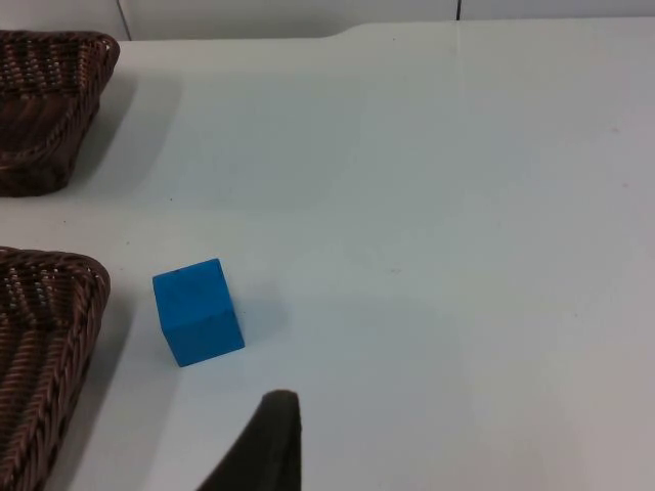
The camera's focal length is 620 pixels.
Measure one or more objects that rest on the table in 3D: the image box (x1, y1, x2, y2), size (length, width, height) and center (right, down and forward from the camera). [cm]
- blue cube: [152, 259, 245, 366]; [5.1, 4.8, 4.7]; [-9.1, 5.0, 44.3] cm

